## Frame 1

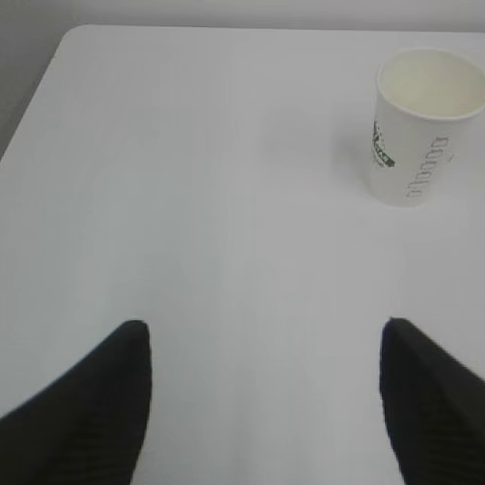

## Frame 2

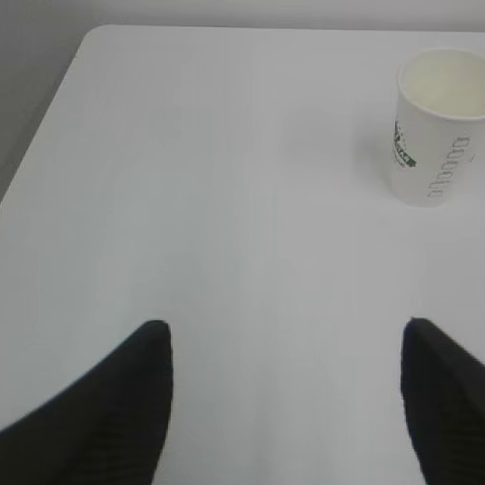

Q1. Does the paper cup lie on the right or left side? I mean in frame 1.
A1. Right.

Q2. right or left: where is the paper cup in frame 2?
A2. Right.

